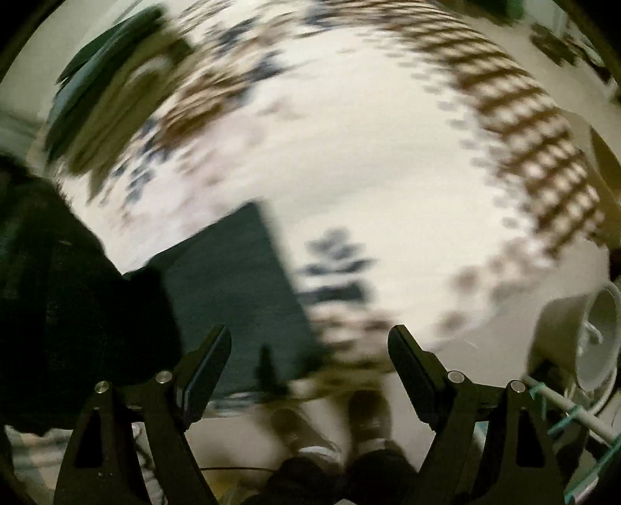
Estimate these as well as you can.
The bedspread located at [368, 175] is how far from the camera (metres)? 0.182
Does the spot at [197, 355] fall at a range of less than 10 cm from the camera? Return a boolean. True
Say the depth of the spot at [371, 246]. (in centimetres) 18.2
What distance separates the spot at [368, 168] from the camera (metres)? 0.182
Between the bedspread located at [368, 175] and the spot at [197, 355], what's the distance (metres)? 0.172
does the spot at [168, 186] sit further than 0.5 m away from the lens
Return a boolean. False
